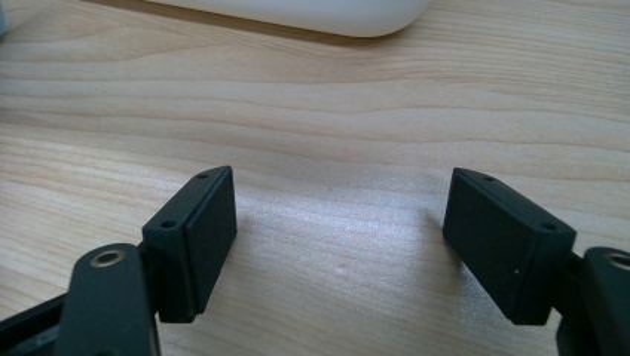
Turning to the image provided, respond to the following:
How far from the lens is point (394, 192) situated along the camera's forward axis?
0.361ft

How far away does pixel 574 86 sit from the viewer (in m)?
0.134

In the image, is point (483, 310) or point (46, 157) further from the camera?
point (46, 157)

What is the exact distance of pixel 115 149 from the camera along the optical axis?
11.9 cm

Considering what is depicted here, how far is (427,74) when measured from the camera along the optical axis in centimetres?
13.7

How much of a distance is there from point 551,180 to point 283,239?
3.76 inches

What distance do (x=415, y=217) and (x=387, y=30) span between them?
8.0 centimetres

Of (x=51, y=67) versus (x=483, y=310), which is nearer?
(x=483, y=310)

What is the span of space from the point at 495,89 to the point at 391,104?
4.5 centimetres

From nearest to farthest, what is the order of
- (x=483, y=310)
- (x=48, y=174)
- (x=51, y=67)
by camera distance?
1. (x=483, y=310)
2. (x=48, y=174)
3. (x=51, y=67)

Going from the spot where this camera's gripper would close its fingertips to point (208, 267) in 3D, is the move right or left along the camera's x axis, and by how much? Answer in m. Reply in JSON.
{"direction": "left", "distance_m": 0.033}

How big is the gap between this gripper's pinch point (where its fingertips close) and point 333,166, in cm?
1.1

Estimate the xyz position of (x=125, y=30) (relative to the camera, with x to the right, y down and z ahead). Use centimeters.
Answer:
(-8.9, -6.9, 15.1)

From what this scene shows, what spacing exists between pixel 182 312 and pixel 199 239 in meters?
0.015

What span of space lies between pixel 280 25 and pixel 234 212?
0.099 m

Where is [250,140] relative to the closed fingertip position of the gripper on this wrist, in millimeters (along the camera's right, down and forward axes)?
(-33, -21, 8)

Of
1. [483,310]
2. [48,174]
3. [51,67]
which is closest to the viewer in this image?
[483,310]

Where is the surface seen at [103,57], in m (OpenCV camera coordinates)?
(-0.094, -0.054, 0.142)

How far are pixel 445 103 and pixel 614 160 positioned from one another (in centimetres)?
6.2

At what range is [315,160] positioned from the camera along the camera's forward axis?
0.116 m

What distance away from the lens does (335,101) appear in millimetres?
129

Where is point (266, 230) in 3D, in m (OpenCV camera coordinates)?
(-0.015, 0.017, 0.104)

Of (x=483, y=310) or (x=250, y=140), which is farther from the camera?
(x=250, y=140)

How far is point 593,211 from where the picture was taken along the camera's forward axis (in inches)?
4.19

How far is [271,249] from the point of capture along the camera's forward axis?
0.100 meters

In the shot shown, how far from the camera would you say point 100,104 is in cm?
12.9

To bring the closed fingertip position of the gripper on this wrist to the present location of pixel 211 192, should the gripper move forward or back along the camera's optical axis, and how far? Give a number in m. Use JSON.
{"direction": "back", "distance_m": 0.034}
